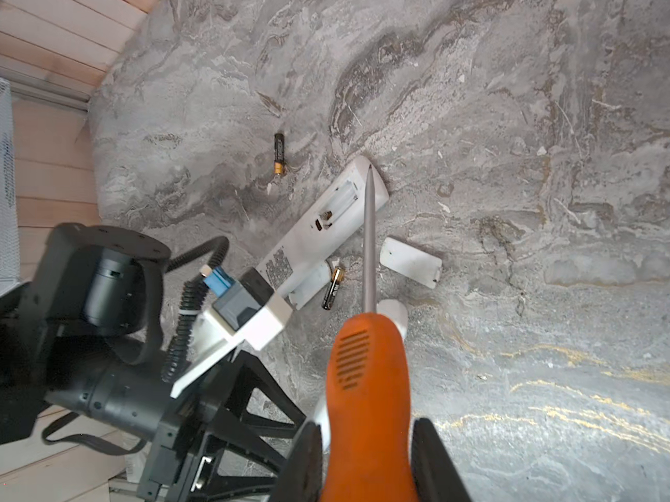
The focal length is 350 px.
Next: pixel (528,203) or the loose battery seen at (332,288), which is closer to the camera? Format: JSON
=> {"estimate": "pixel (528,203)"}
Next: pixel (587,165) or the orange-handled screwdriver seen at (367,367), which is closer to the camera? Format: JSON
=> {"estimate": "orange-handled screwdriver seen at (367,367)"}
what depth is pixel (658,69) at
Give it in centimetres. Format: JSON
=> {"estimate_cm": 19.7}
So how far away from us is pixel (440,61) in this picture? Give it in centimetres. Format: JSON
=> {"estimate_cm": 28.4}
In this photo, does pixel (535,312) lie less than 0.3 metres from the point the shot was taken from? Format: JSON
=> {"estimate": true}
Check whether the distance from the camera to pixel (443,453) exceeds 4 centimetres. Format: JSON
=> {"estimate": true}
